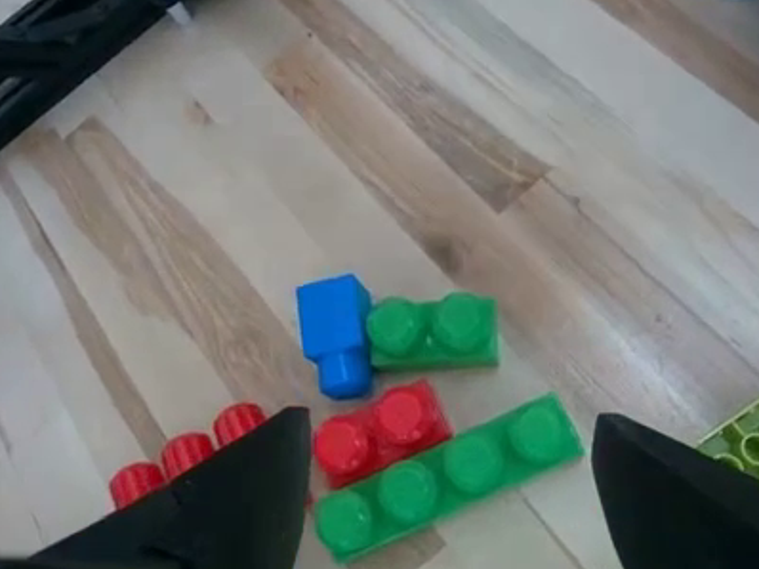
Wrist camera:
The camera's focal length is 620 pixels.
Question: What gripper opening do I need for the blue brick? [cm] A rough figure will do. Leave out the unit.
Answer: 3

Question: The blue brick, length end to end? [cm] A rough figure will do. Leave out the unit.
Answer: 6

